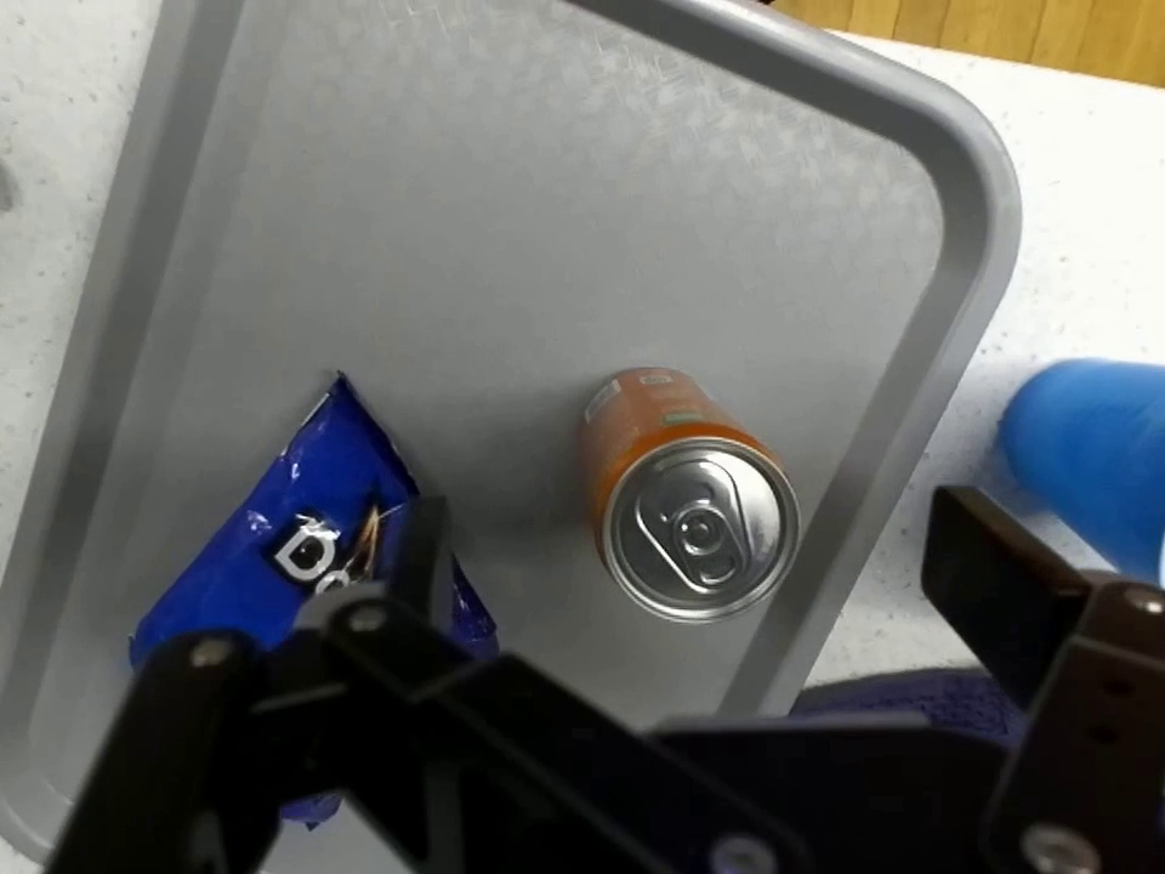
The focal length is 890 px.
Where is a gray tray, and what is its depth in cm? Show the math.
Position in the image: (462, 198)
Opposite edges: (71, 341), (863, 562)
Apparent size = √((863 − 71)² + (562 − 341)²) = 822 px
Actual size ≈ 30.6 cm
Distance from the camera = focal length × actual size / apparent size = 890 × 30.6 / 822 = 33.1 cm
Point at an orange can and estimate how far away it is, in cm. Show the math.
Position in the image: (694, 511)
Opposite edges: (609, 571), (742, 428)
Apparent size = √((742 − 609)² + (571 − 428)²) = 195 px
Actual size ≈ 5.3 cm
Distance from the camera = focal length × actual size / apparent size = 890 × 5.3 / 195 = 24.2 cm
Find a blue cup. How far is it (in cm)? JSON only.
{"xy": [1148, 447], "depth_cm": 25.0}
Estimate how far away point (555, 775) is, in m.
0.078
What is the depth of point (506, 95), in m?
0.314
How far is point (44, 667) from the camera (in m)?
0.367
